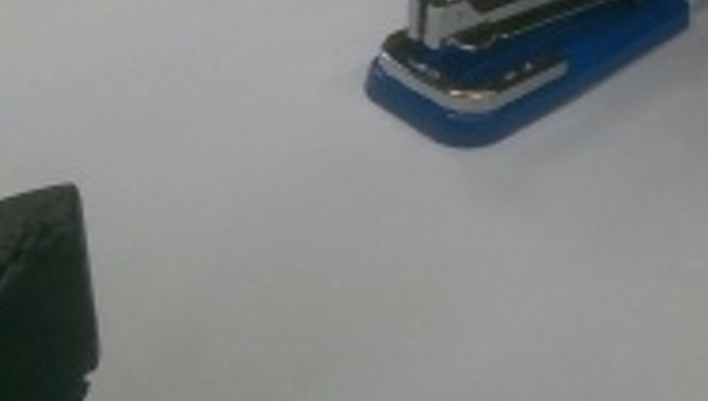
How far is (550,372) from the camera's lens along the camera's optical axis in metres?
0.193

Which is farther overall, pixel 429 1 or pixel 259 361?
pixel 429 1

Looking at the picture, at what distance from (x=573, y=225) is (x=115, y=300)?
4.98 inches

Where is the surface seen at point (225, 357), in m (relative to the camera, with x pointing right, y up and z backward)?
(-0.030, -0.037, -0.200)

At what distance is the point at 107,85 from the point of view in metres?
0.299

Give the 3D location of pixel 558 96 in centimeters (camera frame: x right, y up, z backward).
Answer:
(7.0, 3.5, -27.5)

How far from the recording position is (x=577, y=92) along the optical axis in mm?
283

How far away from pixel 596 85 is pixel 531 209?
0.252 feet

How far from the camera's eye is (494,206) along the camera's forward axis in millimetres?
240

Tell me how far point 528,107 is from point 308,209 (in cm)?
8.2

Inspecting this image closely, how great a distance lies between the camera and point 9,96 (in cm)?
29.5

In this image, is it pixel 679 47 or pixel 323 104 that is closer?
pixel 323 104

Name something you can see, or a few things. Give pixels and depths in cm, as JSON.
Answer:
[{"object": "stapler", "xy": [573, 24], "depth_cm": 28.8}]

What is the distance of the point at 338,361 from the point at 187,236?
0.206ft

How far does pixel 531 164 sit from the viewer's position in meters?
0.255

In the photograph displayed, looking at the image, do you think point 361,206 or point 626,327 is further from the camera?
point 361,206

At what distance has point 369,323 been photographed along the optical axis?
207 mm

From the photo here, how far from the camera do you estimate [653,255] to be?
0.222 meters
